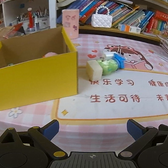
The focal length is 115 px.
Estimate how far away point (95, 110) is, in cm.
26.2
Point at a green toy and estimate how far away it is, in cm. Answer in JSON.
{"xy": [109, 67], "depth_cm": 33.4}
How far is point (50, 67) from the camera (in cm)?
21.2
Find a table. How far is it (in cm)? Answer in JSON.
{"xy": [123, 110], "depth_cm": 26.9}
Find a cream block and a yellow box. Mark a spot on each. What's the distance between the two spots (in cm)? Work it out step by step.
Cream block: at (94, 70), depth ~ 30.2 cm
Yellow box: at (28, 82), depth ~ 21.4 cm
Offset across the image ~ 14.4 cm
Depth offset = 30.2 - 21.4 = 8.8 cm
Total distance = sqrt(offset across the image**2 + depth offset**2) = sqrt(14.4**2 + 8.8**2) = 16.9 cm
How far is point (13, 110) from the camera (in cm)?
23.4
